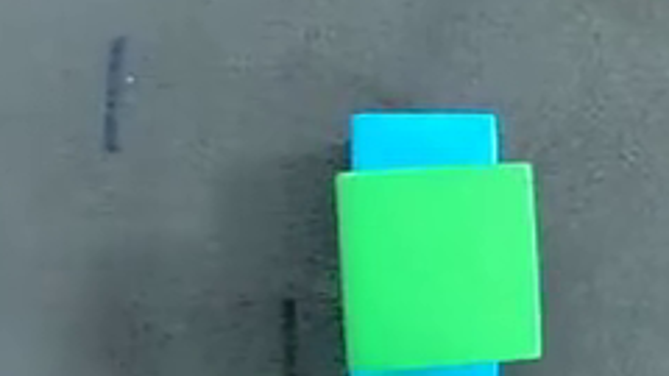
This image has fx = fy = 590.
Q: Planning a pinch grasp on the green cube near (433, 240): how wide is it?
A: About 2.9 centimeters.
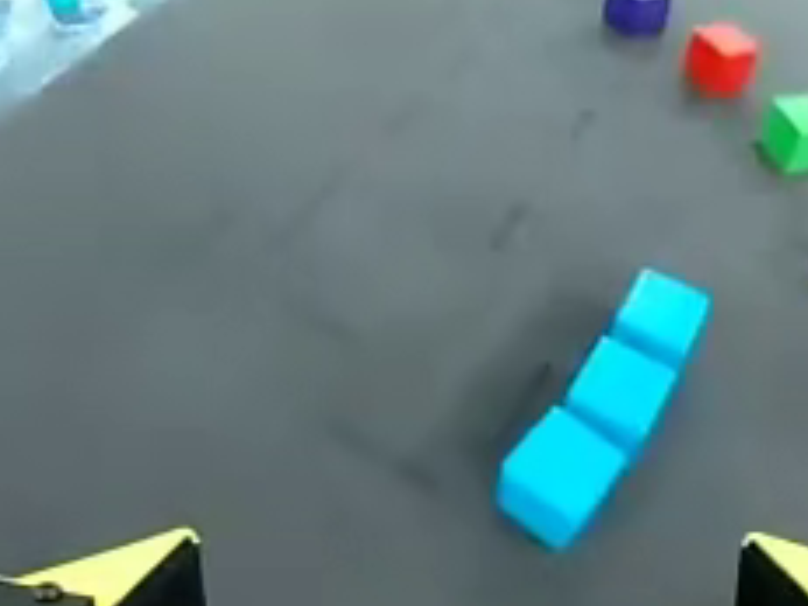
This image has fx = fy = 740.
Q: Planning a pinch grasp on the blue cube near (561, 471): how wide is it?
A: About 3.3 centimeters.
